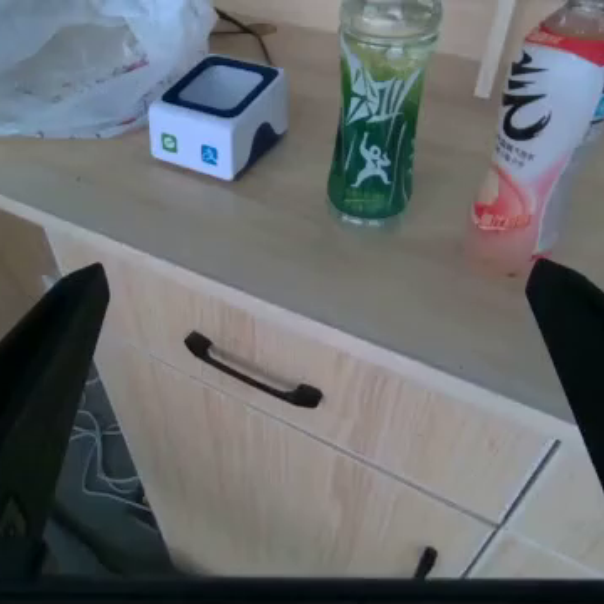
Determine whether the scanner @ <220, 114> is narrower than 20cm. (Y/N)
Y.

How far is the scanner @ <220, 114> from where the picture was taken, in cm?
Approx. 49cm.

